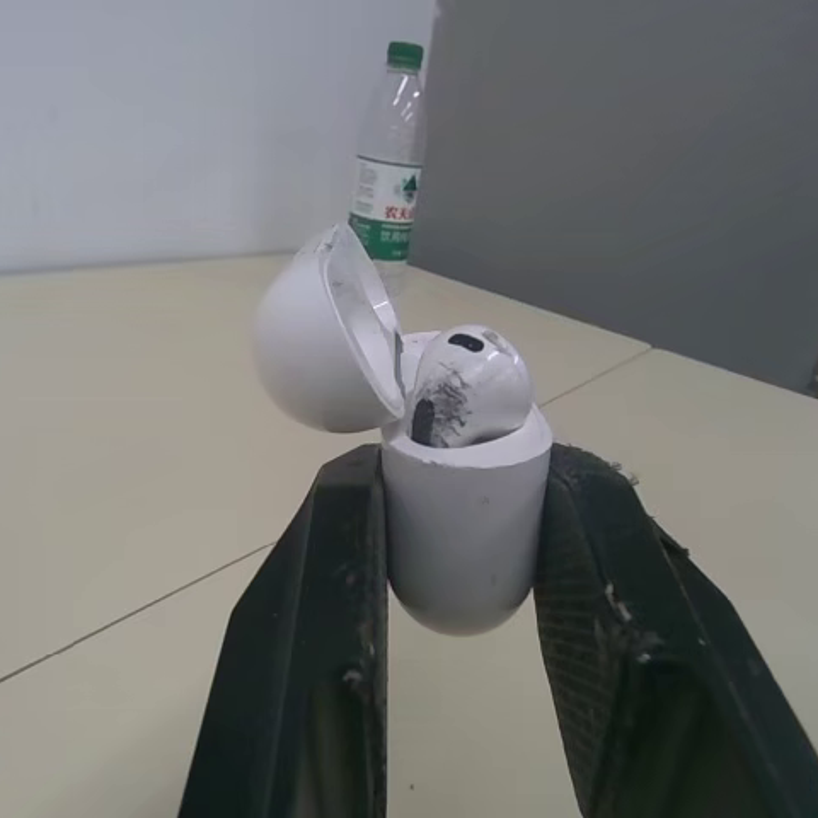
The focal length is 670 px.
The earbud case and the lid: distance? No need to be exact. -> They're about 3cm apart.
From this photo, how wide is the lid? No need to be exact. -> Maybe 2cm.
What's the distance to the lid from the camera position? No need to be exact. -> Somewhere near 7cm.
